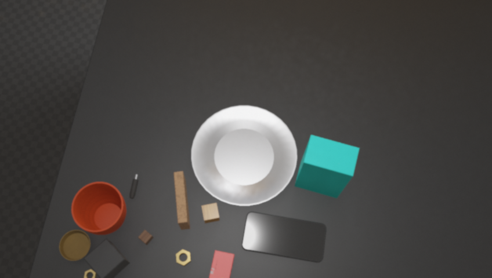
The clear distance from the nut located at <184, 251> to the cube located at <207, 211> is 63 mm.
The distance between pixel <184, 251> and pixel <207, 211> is 87 mm.
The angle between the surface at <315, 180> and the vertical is 0 degrees.
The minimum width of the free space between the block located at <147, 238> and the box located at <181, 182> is 54 mm.
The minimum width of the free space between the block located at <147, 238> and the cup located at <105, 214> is 38 mm.
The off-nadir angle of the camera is 20 degrees.
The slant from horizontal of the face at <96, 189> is 85 degrees.
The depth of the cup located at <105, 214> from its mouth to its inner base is 86 mm.
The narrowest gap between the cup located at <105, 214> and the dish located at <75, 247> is 15 mm.
